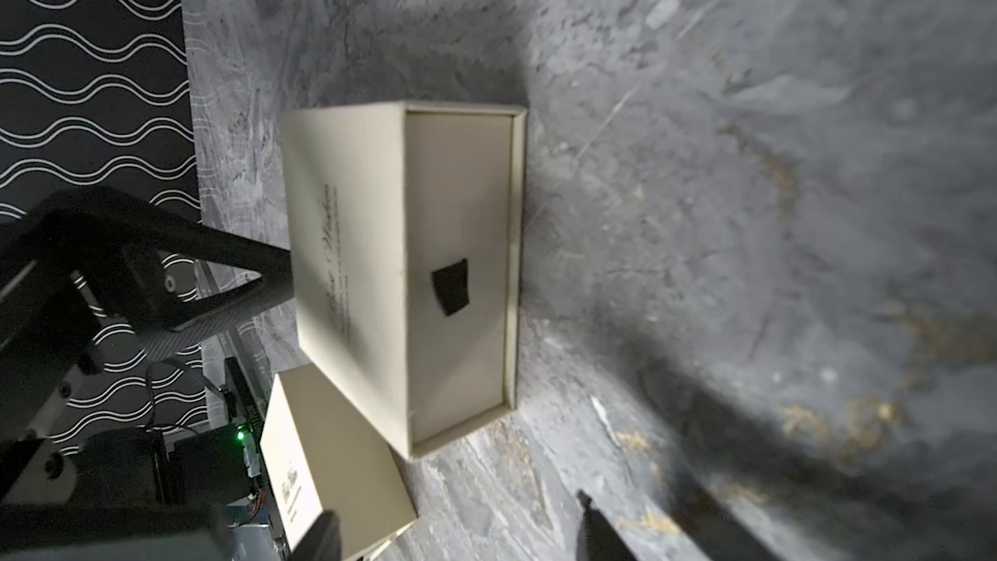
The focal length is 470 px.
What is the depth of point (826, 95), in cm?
6.7
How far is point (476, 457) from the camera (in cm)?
15.3
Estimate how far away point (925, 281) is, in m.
0.062
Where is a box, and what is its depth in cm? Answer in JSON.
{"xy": [401, 175], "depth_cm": 9.6}
